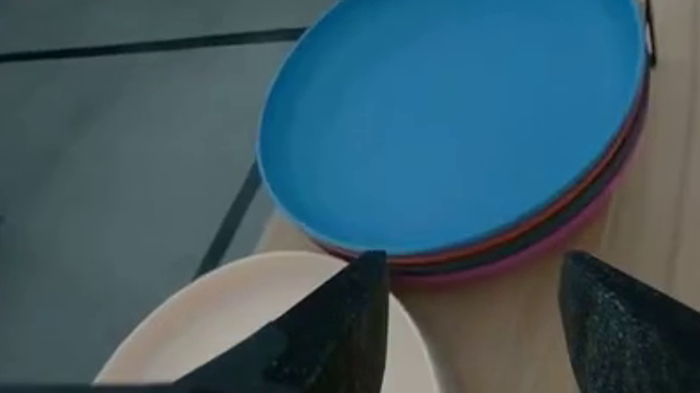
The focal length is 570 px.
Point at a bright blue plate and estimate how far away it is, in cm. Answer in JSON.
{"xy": [455, 91], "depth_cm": 30.4}
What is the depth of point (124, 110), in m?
2.25
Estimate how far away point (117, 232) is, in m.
1.83
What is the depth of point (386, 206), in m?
0.27
